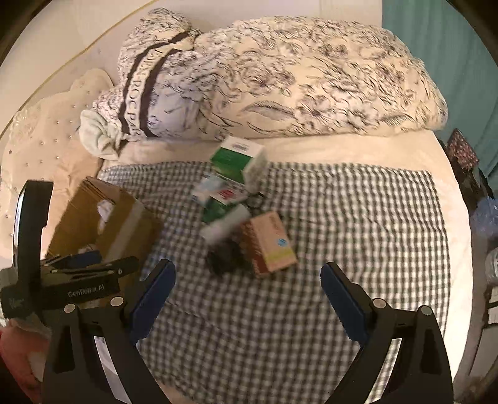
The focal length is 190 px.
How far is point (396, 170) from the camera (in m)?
0.344
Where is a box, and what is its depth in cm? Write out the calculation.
Pixel: (239, 160)
Endpoints: (218, 148), (262, 173)
Apparent span = sqrt((262 - 218)^2 + (173 - 148)^2) = 51 px
Physical span: about 10.5 cm
Distance = focal length * physical span / apparent span = 190 * 10.5 / 51 = 39.1 cm
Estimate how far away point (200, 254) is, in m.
0.348
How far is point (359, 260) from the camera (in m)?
0.294
